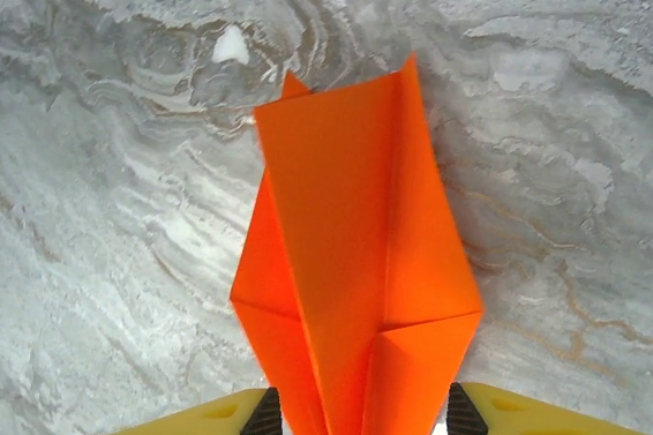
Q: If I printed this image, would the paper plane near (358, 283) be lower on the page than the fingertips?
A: No.
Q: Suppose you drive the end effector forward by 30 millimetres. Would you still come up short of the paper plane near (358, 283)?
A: yes
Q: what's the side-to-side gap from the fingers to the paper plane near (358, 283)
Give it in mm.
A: 1 millimetre to the left, roughly.
